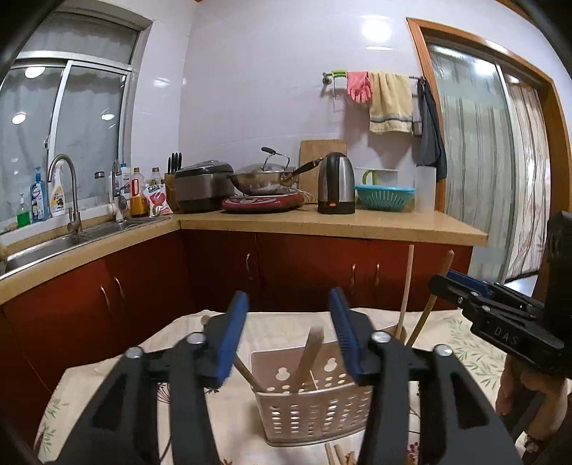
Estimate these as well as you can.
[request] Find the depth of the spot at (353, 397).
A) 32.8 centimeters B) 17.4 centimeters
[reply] B) 17.4 centimeters
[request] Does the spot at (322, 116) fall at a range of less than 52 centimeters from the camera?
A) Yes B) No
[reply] B) No
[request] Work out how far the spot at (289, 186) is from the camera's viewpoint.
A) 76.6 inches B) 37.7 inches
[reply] B) 37.7 inches
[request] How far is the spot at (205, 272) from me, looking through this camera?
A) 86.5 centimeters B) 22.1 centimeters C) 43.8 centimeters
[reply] A) 86.5 centimeters
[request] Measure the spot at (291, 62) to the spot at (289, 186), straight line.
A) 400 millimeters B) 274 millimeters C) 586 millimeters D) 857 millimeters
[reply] D) 857 millimeters
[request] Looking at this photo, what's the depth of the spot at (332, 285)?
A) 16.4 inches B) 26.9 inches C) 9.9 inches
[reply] B) 26.9 inches
